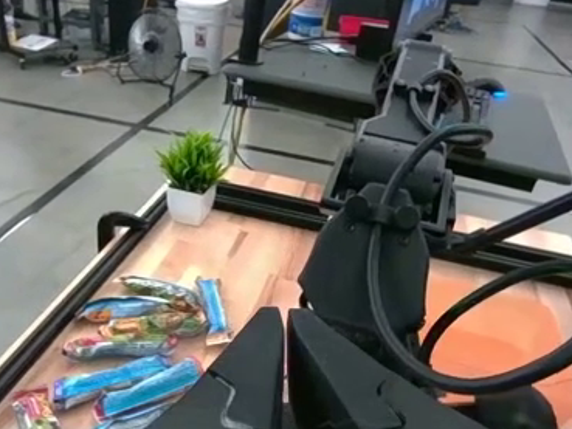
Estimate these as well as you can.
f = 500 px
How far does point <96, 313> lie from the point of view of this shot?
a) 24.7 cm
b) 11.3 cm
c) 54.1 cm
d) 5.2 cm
c

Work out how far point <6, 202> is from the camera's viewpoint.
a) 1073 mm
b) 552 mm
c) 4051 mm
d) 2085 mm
d

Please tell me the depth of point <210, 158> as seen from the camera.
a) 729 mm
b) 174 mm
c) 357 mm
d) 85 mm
a

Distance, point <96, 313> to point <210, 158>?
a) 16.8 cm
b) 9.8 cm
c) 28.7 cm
c

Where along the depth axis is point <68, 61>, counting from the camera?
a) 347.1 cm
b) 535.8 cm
a

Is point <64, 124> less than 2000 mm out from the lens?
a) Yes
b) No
b

